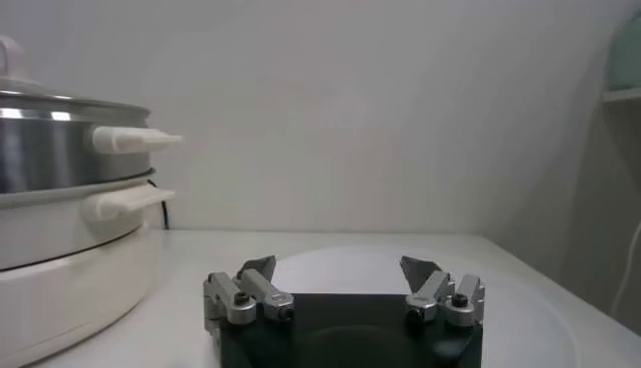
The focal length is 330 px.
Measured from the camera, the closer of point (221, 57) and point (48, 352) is point (48, 352).
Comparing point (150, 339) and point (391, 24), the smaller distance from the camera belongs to point (150, 339).
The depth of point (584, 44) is 593 millimeters.
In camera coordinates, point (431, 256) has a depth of 515 millimeters.
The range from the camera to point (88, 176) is 283 millimeters.
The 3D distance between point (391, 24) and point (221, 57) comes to 317 millimeters.
